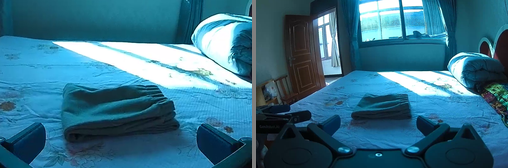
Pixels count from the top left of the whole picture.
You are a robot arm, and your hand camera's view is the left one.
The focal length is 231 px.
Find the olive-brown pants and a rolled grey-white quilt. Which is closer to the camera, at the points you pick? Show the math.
Olive-brown pants: at (119, 112), depth ≈ 56.8 cm
Rolled grey-white quilt: at (245, 45), depth ≈ 100.4 cm
Compare the depths: 56.8 < 100.4
Closer to the camera: olive-brown pants
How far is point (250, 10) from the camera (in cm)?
159.8
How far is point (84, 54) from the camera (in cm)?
119.9
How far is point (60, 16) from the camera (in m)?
1.86
